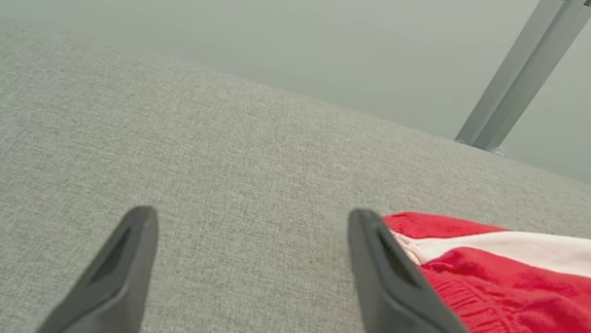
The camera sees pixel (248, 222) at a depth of 255 millimetres.
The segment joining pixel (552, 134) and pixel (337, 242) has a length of 625 millimetres.
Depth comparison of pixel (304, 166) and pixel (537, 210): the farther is pixel (537, 210).
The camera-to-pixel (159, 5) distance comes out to 676 millimetres.
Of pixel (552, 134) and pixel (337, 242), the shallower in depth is pixel (337, 242).
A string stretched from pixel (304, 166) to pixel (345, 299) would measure 108 millimetres.
